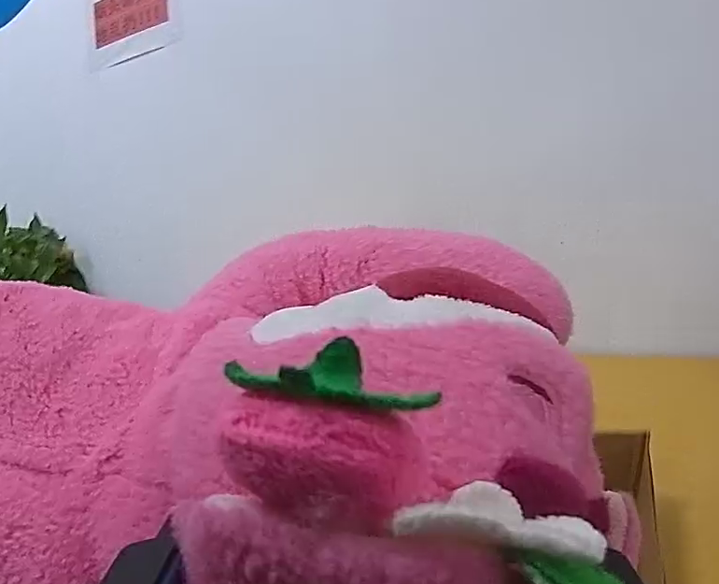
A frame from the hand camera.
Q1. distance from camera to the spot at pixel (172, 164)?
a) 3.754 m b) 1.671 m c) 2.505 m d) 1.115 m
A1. d)

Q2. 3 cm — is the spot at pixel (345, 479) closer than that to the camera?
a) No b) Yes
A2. a)

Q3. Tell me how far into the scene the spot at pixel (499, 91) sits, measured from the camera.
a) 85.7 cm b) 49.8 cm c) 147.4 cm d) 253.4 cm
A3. a)

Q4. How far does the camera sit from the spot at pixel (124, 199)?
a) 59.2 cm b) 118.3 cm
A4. b)

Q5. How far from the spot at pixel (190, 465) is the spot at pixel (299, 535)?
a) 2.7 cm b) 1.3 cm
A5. a)

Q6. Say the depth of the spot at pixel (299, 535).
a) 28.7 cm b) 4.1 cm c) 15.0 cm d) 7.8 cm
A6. d)

